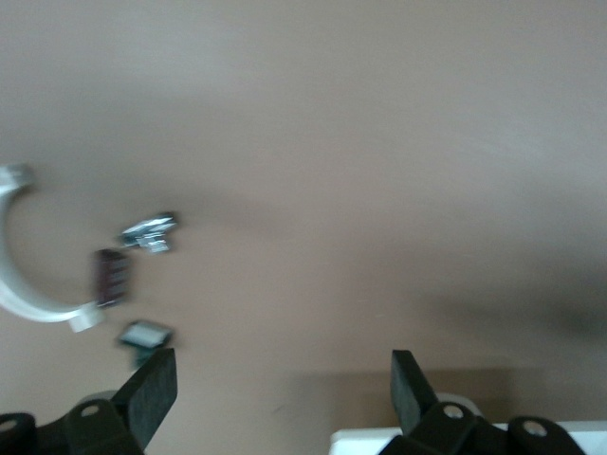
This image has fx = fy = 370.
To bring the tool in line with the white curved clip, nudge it left.
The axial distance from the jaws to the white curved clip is 10 inches.
